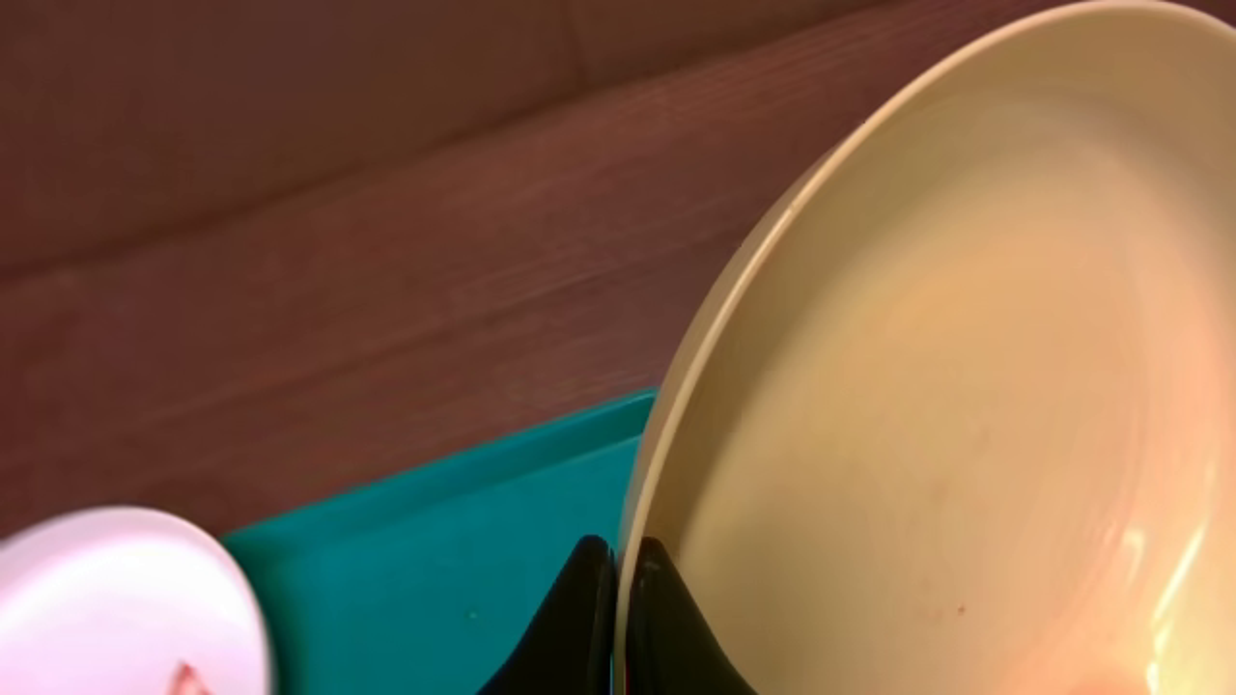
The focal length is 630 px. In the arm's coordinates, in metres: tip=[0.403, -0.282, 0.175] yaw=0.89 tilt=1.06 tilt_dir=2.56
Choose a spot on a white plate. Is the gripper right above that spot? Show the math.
White plate: at (126, 597)
Where the gripper would land: (692, 691)
Gap right in the picture: about -0.260 m
Gap up in the picture: about 0.039 m
Picture right, in the arm's axes = (cos(yaw), sin(yaw)) = (cos(0.89), sin(0.89)) = (0.629, 0.777)
Picture up, in the arm's axes = (-sin(yaw), cos(yaw)) = (-0.777, 0.629)
Move = gap right * picture right + gap up * picture up = -0.260 * (0.629, 0.777) + 0.039 * (-0.777, 0.629) = (-0.194, -0.177) m
Goal = tip + move = (0.403, -0.282) + (-0.194, -0.177) = (0.209, -0.459) m
Length of the move = sqrt((-0.194)^2 + (-0.177)^2) = 0.263 m
Lined up (within 0.02 m)? 0.263 >= 0.02, so no
